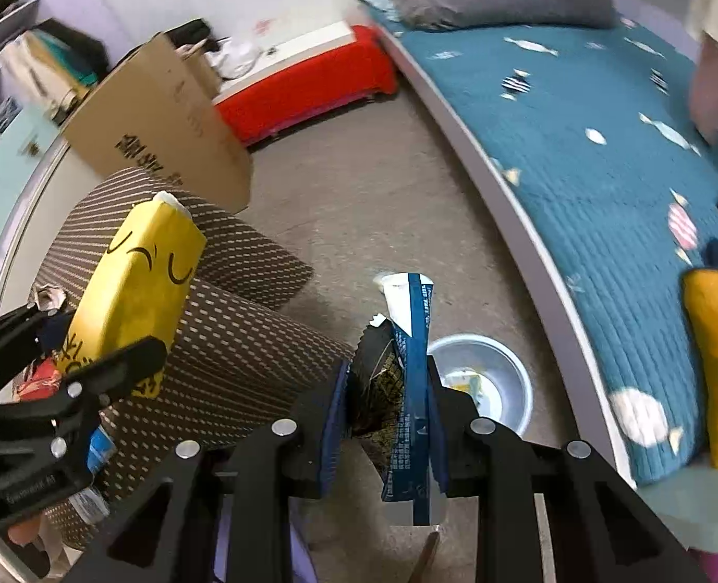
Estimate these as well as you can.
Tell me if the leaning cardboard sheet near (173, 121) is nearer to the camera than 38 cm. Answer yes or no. no
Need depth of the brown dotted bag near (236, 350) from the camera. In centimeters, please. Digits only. 30.3
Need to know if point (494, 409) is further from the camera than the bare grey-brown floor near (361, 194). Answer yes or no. no
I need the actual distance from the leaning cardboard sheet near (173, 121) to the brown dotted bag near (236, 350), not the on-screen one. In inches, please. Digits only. 39.5
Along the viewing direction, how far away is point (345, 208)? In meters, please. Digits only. 1.107
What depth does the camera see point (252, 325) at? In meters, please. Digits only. 0.323
